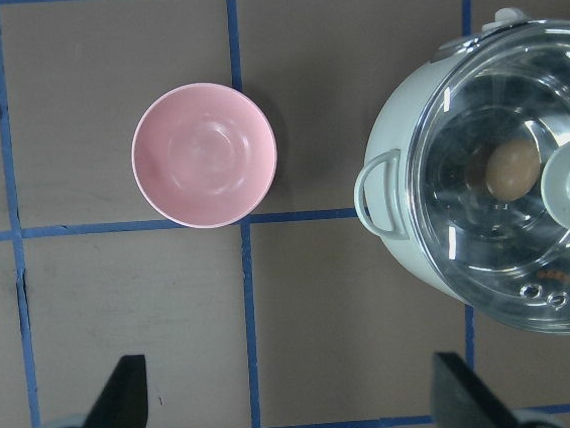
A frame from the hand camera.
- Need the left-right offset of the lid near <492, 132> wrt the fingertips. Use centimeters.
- Estimate: 21.9 cm to the right.
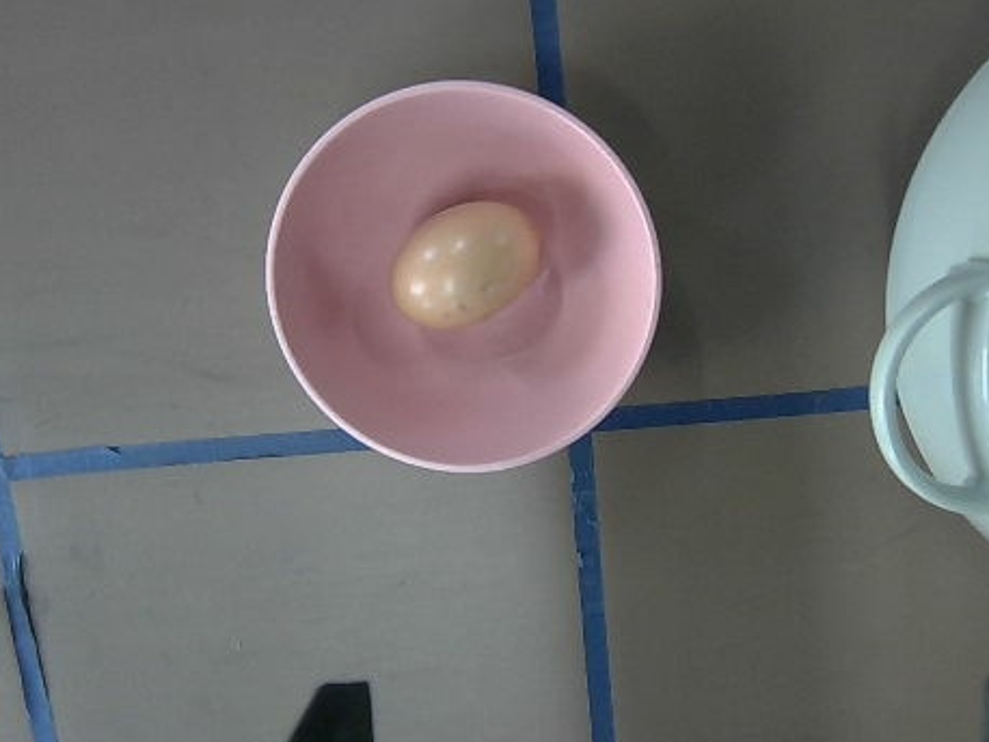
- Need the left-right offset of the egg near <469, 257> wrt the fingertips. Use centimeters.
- Estimate: 5.7 cm to the left.
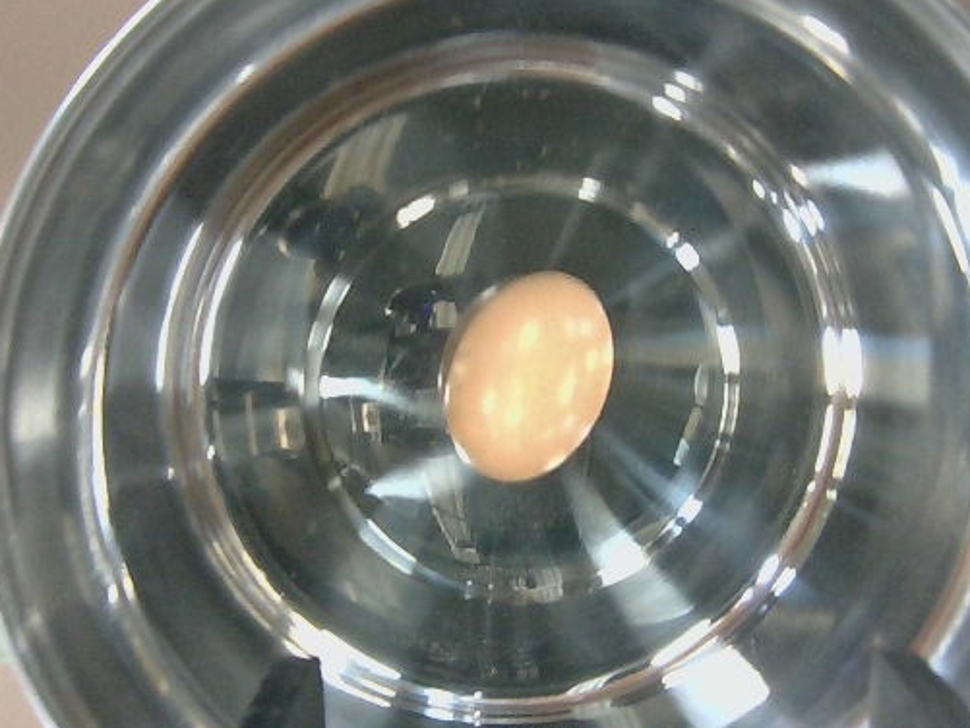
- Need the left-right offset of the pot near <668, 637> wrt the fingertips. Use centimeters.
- Estimate: 3.2 cm to the right.
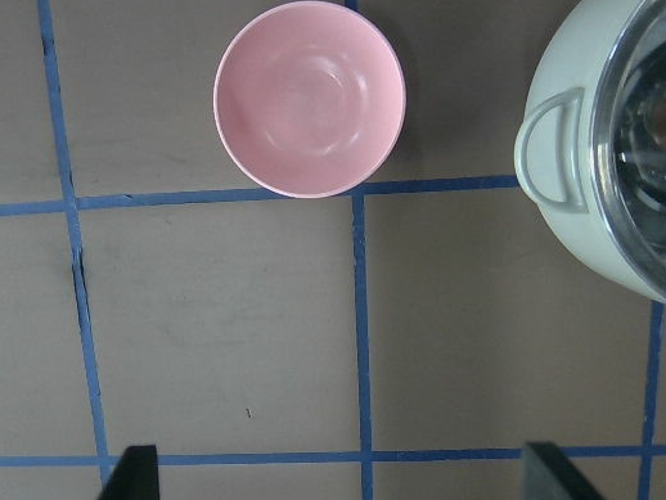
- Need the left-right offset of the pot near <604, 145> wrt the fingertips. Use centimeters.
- Estimate: 16.7 cm to the right.
